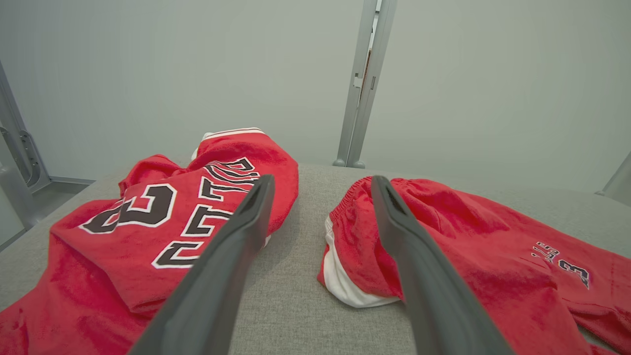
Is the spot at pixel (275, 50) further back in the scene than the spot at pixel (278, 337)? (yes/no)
yes
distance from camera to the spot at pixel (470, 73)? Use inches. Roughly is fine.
around 26 inches
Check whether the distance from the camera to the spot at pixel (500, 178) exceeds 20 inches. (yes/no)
yes
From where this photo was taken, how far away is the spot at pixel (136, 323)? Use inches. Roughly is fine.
around 7 inches
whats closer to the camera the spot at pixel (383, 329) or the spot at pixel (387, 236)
the spot at pixel (387, 236)
